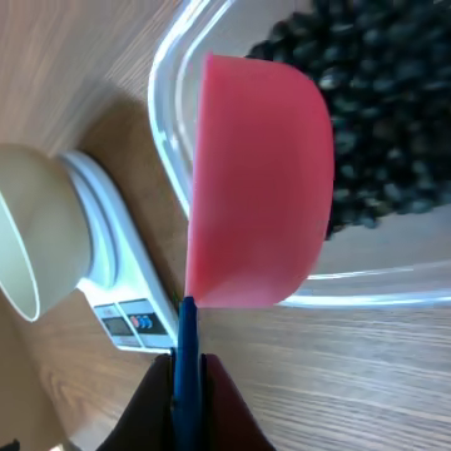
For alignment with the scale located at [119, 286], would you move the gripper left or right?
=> Left!
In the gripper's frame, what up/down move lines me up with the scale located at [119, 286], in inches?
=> Move the gripper 5.7 in down.
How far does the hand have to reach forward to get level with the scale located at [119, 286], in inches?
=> Around 10.1 in to go.
